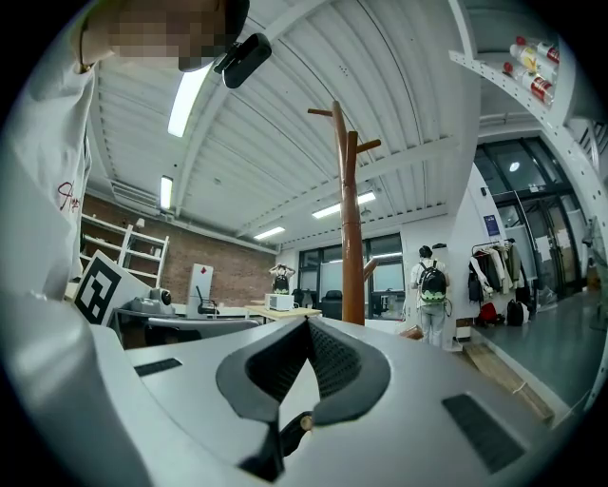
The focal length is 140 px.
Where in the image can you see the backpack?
[432,282]

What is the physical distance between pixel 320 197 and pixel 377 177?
3.359 ft

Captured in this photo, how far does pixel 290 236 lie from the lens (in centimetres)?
491.5

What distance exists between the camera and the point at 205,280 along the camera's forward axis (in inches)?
124.35

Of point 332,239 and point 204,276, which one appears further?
point 332,239

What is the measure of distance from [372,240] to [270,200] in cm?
289.2

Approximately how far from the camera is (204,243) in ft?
12.476

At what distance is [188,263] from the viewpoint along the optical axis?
3.370 metres

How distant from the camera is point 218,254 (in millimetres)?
4007

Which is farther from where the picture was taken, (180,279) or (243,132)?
(180,279)

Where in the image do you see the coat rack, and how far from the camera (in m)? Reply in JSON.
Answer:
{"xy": [351, 238], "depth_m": 0.213}

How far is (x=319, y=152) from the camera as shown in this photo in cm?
177.6

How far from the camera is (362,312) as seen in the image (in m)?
0.179

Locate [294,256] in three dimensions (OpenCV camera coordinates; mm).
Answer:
(-415, 408, 4952)

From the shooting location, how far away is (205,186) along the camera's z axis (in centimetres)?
243.9

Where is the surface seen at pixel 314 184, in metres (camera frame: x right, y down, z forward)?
(0.156, -1.053, 2.376)

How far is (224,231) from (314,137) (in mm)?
3885

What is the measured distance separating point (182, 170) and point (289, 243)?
395.1cm

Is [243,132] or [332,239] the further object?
[332,239]
